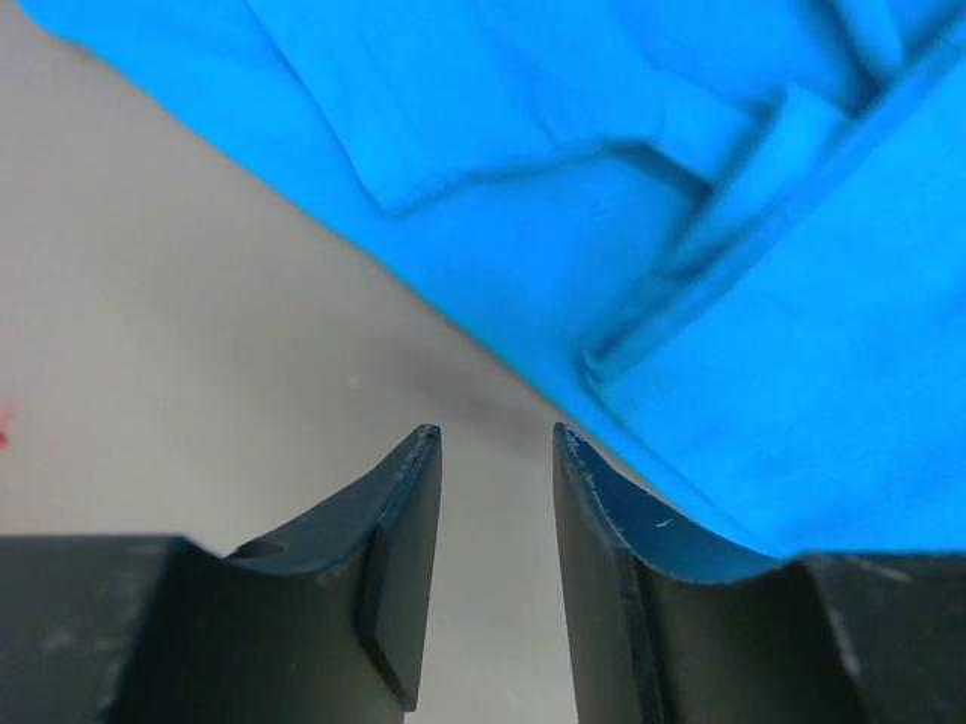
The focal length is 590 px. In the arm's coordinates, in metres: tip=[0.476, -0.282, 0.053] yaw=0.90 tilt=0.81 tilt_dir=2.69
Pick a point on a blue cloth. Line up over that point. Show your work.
Blue cloth: at (725, 227)
Spot straight below the gripper: (514, 421)
Offset right in the picture ≈ 0.054 m
Offset up in the picture ≈ 0.052 m
Picture right, in the arm's axes = (cos(yaw), sin(yaw)) = (cos(0.90), sin(0.90)) = (0.622, 0.783)
Picture up, in the arm's axes = (-sin(yaw), cos(yaw)) = (-0.783, 0.622)
Move = offset right × picture right + offset up × picture up = 0.054 × (0.622, 0.783) + 0.052 × (-0.783, 0.622) = (-0.007, 0.075) m
Target = tip + move = (0.476, -0.282) + (-0.007, 0.075) = (0.469, -0.207) m
Distance to move = √((-0.007)² + 0.075²) = 0.075 m
Already lined up (within 0.02 m)? 0.075 ≥ 0.02, so no
